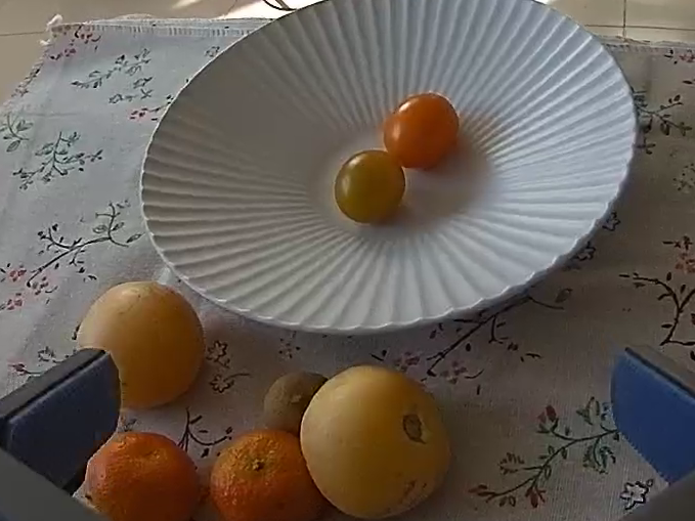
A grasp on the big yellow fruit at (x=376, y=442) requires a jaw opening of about 4.5 centimeters.
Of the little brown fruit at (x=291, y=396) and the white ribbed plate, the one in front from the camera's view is the little brown fruit.
